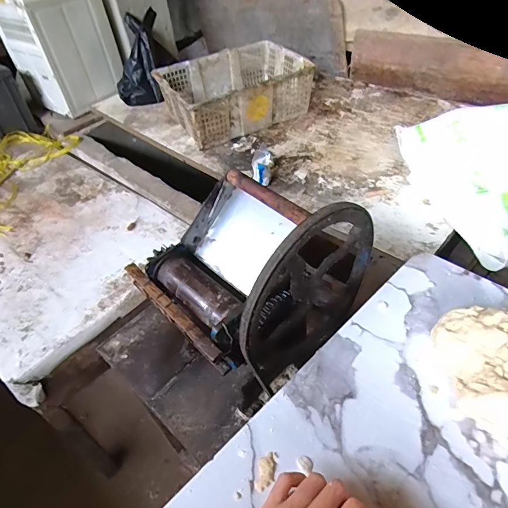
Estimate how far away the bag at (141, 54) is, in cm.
147.3
